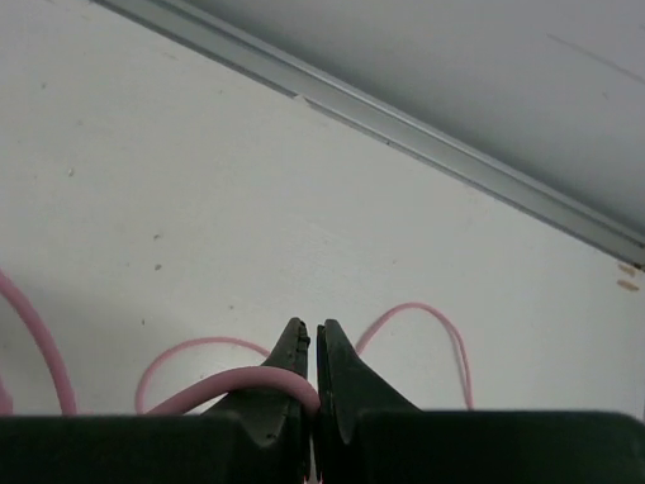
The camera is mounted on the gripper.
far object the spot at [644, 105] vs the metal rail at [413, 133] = The metal rail at [413, 133]
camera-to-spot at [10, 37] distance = 42.4 cm
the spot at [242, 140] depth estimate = 46.9 cm
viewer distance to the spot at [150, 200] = 42.8 cm
